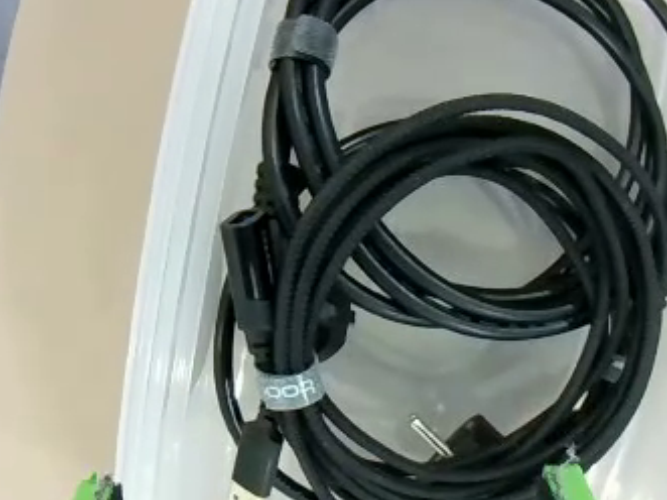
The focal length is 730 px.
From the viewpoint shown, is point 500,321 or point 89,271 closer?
point 500,321

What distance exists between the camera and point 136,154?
0.884 feet

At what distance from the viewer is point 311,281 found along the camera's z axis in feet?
0.637

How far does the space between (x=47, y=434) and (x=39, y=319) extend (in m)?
0.052

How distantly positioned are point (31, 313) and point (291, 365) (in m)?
0.140

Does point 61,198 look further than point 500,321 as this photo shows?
Yes

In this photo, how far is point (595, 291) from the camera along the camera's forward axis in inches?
8.96

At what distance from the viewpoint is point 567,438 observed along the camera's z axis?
23.7 centimetres

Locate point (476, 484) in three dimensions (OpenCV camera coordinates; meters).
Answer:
(0.049, 0.080, 0.238)

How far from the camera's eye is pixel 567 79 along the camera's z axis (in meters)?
0.266

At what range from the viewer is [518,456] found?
0.239 metres

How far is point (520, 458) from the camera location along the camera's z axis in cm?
23.8

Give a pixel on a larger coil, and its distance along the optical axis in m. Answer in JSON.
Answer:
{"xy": [293, 61], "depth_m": 0.205}

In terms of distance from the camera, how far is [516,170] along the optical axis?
223 mm

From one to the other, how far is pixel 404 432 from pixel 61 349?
0.476 feet

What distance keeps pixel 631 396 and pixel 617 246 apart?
2.04 inches

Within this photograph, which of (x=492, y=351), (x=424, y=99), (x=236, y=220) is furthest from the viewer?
(x=492, y=351)

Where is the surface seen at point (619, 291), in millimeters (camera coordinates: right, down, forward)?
(92, 12, 224)
